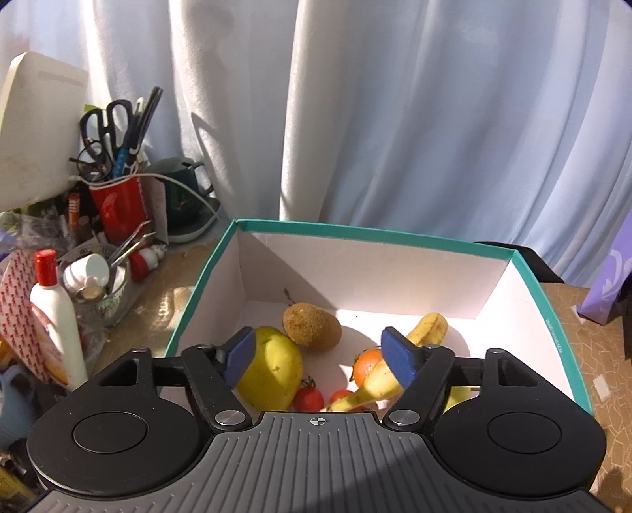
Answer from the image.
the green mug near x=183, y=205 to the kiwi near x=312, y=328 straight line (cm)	30.9
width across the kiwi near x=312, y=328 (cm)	3.4
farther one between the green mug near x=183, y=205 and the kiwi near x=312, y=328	green mug
